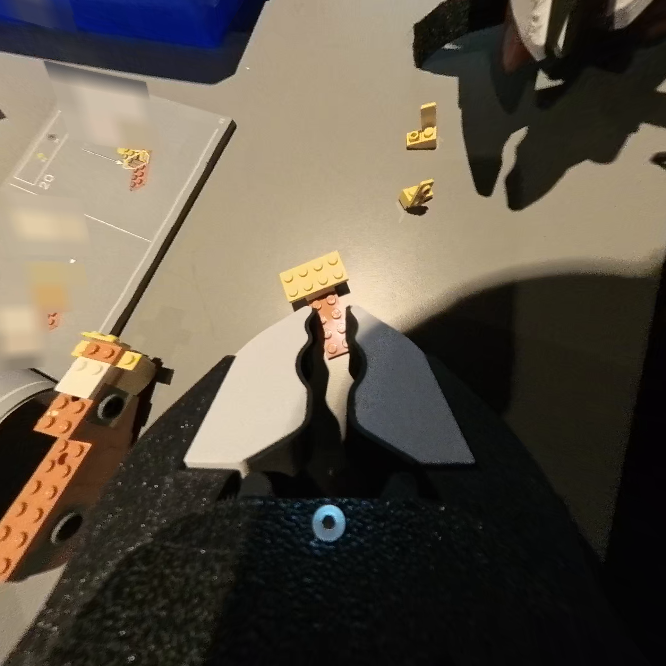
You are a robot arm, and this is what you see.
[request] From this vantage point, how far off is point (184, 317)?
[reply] It's 156 millimeters away.
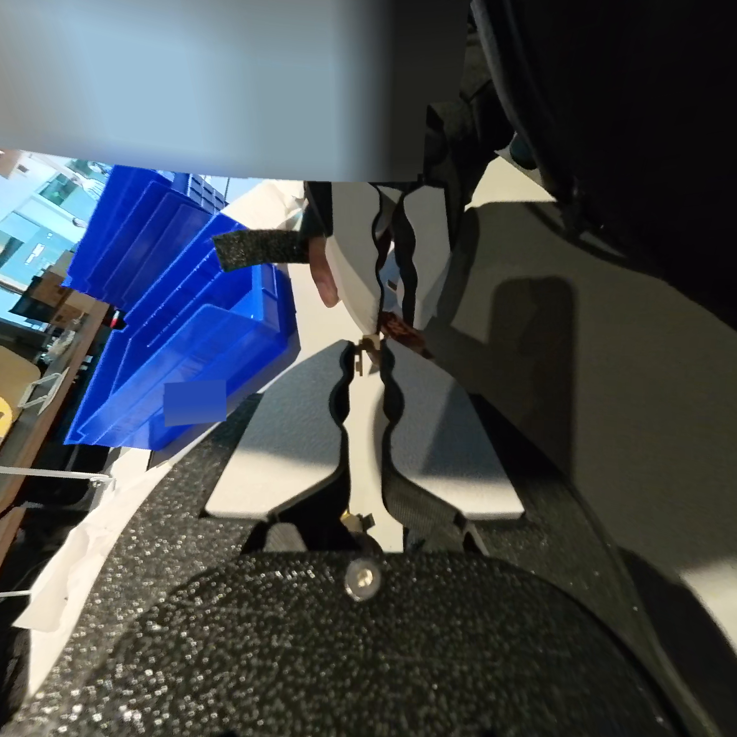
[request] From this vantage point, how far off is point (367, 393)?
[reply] It's 260 millimeters away.
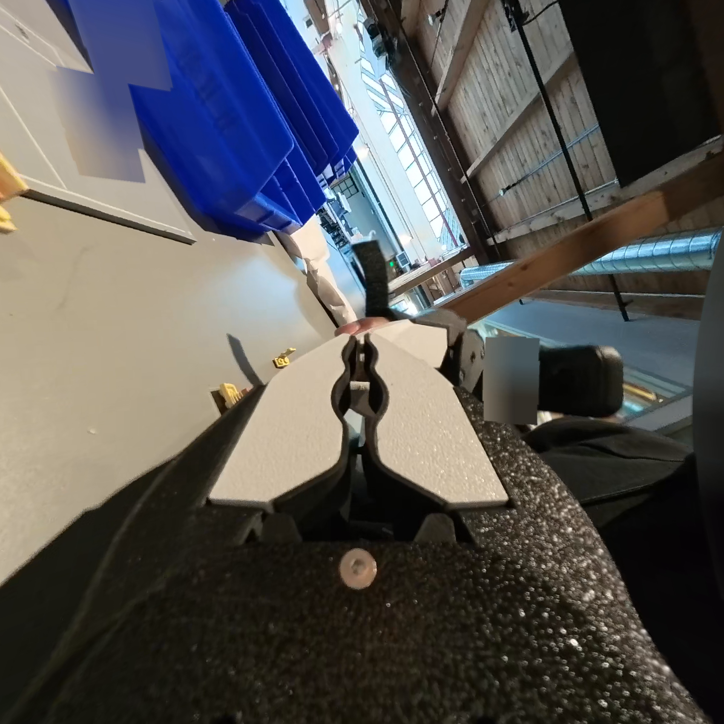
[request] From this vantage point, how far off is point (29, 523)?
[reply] It's 80 millimeters away.
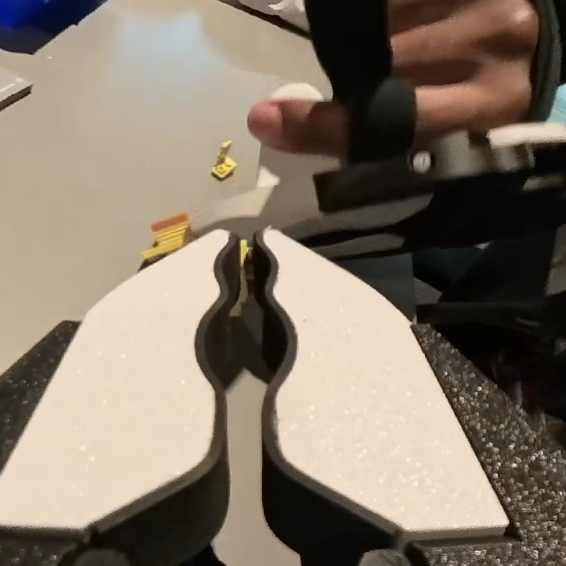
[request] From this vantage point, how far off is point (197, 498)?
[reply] It's 69 millimeters away.
